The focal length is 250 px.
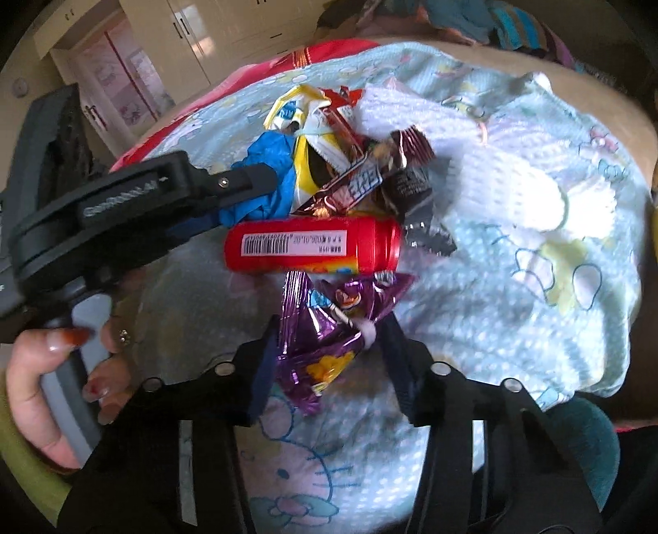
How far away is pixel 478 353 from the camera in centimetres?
9.1

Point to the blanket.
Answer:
[535, 288]

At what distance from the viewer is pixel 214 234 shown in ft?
0.609

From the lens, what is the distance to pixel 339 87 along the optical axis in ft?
1.116

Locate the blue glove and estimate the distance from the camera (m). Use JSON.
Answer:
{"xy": [267, 164], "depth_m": 0.135}

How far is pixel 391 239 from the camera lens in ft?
0.356

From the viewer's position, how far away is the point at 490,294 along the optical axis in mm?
104

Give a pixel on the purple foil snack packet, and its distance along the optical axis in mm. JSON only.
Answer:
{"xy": [325, 329], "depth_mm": 102}

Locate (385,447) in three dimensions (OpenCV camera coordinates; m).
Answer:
(0.023, 0.077, 0.082)

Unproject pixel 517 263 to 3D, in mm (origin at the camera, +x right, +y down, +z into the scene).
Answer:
(109, 1, 117)

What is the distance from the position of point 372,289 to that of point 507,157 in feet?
0.322

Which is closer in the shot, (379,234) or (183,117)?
(379,234)

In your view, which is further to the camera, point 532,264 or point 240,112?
point 240,112

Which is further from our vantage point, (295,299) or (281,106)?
(281,106)

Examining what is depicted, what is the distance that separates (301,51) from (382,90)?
0.580m

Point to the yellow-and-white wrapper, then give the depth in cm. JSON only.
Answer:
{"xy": [304, 119], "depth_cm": 14.5}

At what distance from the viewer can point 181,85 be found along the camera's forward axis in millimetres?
1684

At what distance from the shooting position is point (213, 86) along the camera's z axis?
1058mm

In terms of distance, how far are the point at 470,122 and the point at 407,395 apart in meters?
0.149

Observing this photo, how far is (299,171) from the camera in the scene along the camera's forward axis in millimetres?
148

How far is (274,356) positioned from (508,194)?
13.3 centimetres

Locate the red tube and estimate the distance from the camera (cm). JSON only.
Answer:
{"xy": [313, 245], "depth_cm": 11.7}
